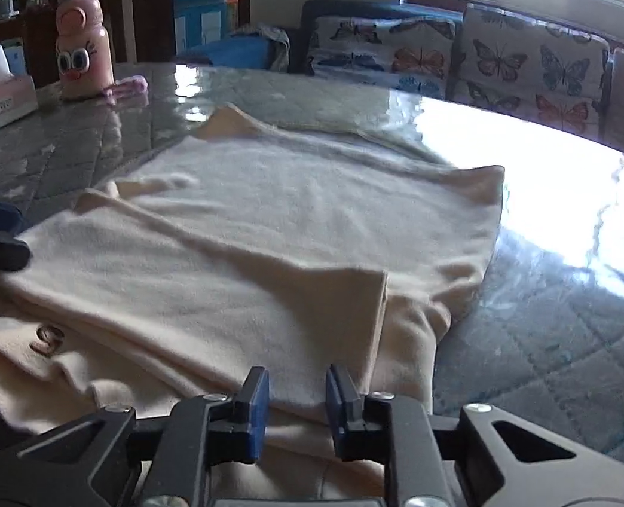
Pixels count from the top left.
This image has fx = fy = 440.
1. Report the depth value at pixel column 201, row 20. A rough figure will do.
127 in
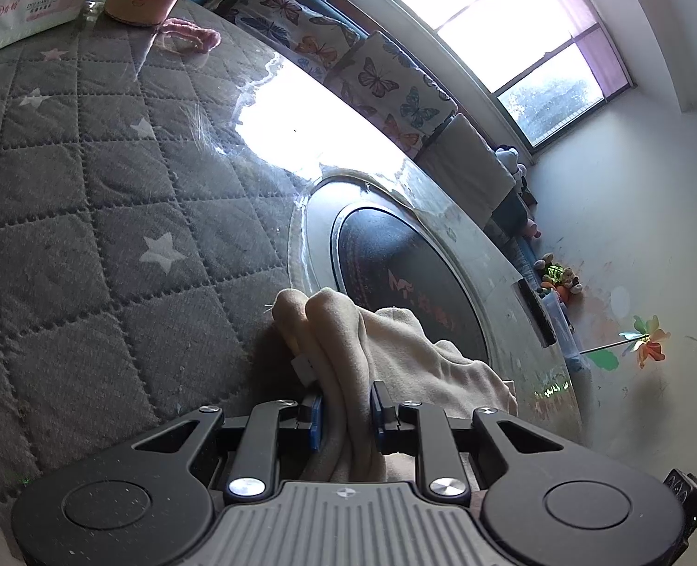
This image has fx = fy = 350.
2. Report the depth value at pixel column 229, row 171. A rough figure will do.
9 in
